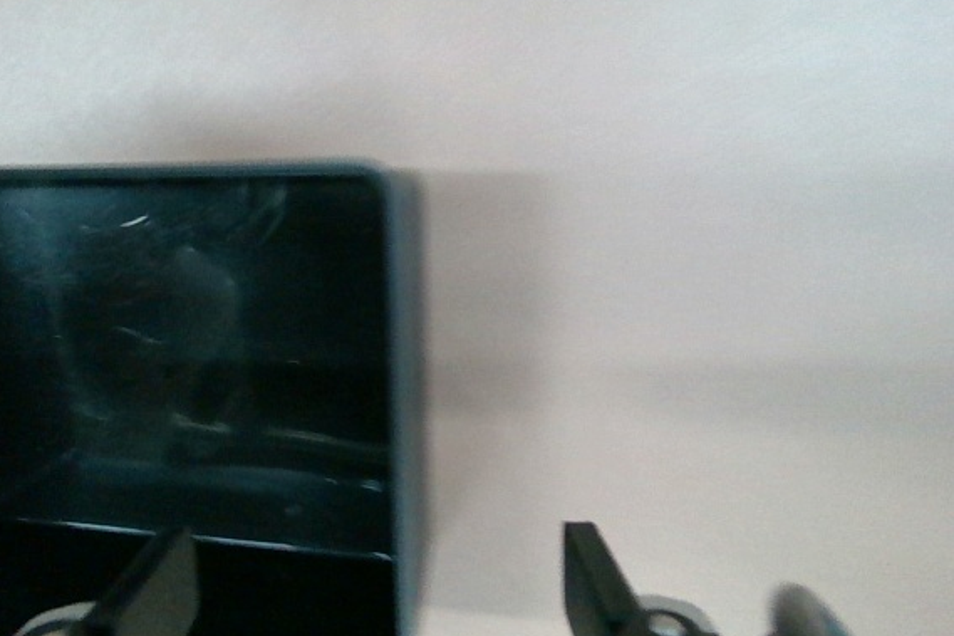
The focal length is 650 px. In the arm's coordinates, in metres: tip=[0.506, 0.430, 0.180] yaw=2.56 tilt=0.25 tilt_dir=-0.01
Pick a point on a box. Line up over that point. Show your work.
Box: at (128, 351)
Going straight down, the gripper lands at: (470, 327)
Error right in the image ≈ -0.191 m
Error up in the image ≈ -0.018 m
Image right, in the arm's axes = (cos(yaw), sin(yaw)) = (cos(2.56), sin(2.56)) = (-0.836, 0.549)
Image up, in the arm's axes = (-sin(yaw), cos(yaw)) = (-0.549, -0.836)
Move = error right · image right + error up · image up = -0.191 · (-0.836, 0.549) + (-0.018) · (-0.549, -0.836) = (0.170, -0.090) m
New position = tip + move = (0.506, 0.430) + (0.170, -0.090) = (0.676, 0.340) m
Distance to move = √(0.170² + (-0.090)²) = 0.192 m
Lined up before the move (within 0.02 m)? 0.192 ≥ 0.02, so no
